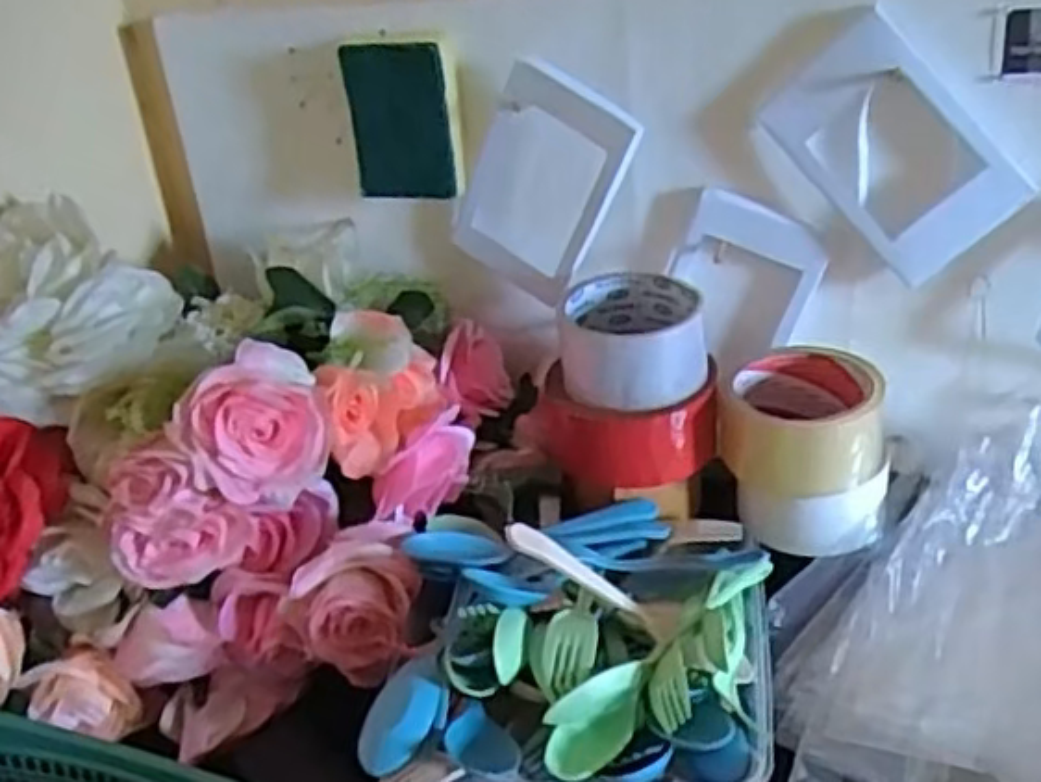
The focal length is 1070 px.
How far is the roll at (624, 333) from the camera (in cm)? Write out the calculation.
Edges: (558, 347), (707, 347)
Actual span: about 9.0 cm
Span in the image = 707 - 558 = 149 px
Distance from the camera = focal length * actual span / span in the image = 1070 * 9.0 / 149 = 64.6 cm
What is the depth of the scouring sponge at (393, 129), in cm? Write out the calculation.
Edges: (400, 39), (400, 198)
Actual span: about 10.3 cm
Span in the image = 198 - 39 = 159 px
Distance from the camera = focal length * actual span / span in the image = 1070 * 10.3 / 159 = 69.3 cm
